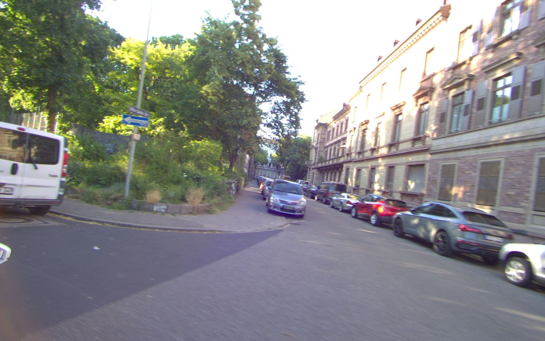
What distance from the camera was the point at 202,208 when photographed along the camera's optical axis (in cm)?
981

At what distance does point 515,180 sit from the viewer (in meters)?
11.9

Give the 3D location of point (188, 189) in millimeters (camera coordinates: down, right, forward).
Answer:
(399, -3139, 10282)

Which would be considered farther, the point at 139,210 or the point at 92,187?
the point at 92,187

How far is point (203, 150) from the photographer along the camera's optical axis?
16.0m

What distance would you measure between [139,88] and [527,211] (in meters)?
15.2

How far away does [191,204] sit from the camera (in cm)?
942

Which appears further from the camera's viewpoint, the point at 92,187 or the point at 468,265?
the point at 92,187

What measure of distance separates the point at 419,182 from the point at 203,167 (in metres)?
14.3

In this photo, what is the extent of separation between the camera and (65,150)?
6.71 m

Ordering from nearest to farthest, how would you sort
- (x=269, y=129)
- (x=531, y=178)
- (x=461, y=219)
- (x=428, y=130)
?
(x=461, y=219) → (x=531, y=178) → (x=428, y=130) → (x=269, y=129)

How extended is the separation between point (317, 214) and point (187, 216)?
8.77 meters

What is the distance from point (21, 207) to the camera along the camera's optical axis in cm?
585

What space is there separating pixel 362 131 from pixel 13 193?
29025mm

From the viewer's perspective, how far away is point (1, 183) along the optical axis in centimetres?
561

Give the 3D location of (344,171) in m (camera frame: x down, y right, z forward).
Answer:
(-0.80, 8.68, 34.44)

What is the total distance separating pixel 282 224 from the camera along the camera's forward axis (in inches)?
406

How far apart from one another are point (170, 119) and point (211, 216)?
10.9 metres

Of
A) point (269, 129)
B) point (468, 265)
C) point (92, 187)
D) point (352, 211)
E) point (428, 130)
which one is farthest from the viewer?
point (269, 129)

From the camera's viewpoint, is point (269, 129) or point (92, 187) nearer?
point (92, 187)

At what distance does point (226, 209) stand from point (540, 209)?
1225 cm

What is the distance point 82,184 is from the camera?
32.7 ft

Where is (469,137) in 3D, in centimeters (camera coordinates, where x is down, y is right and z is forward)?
(-206, 1034, 1480)
